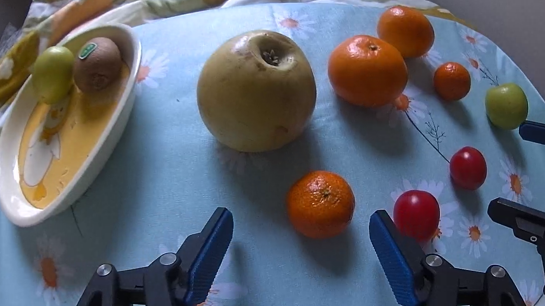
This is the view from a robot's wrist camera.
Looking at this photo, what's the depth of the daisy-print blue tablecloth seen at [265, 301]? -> 11.1 centimetres or so.
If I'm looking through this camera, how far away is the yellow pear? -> Roughly 10.7 centimetres.
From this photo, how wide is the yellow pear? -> About 6.5 centimetres, judging by the image.
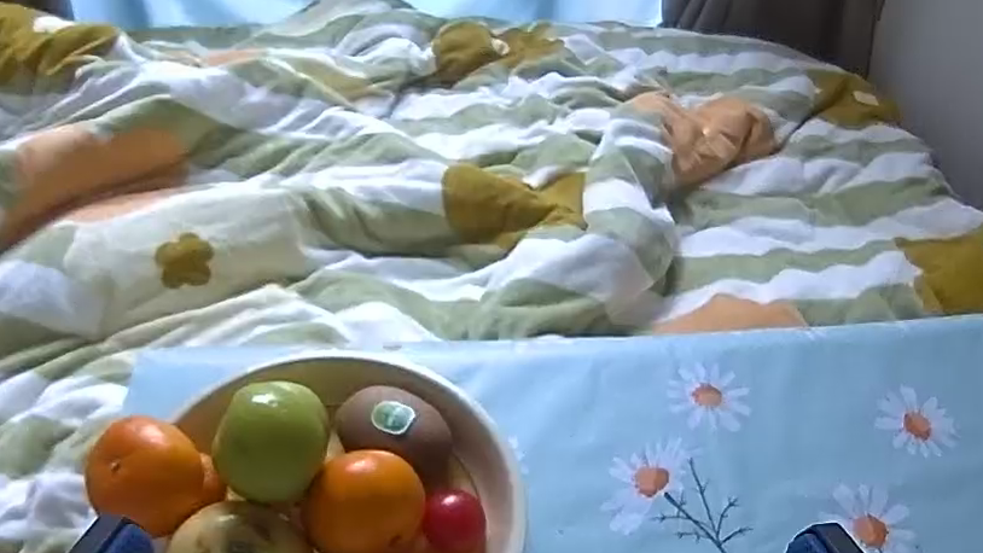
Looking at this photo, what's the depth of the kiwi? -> 36.6 centimetres or so.
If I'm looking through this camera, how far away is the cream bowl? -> Roughly 34.3 centimetres.
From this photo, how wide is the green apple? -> About 4.9 centimetres, judging by the image.
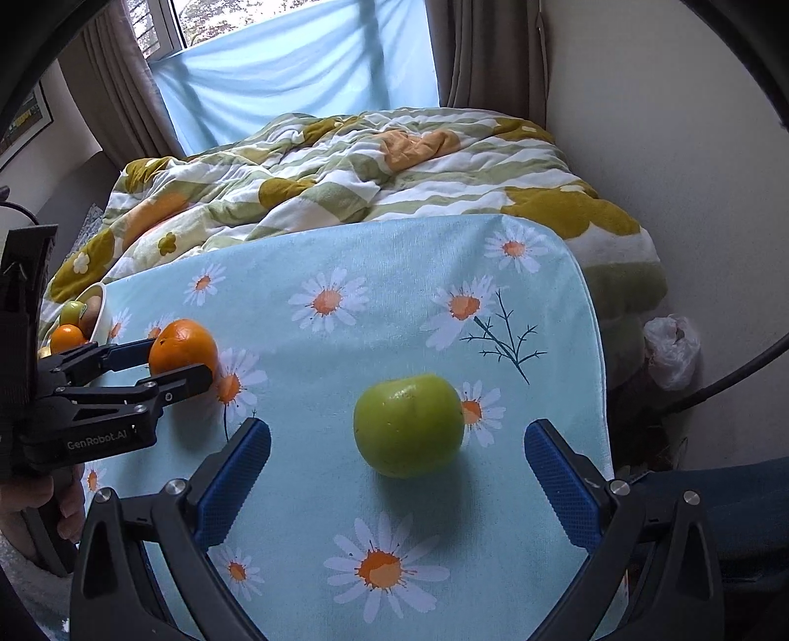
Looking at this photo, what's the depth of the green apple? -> 12.0 centimetres or so.
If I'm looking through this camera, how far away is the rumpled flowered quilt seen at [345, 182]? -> Roughly 55.0 centimetres.
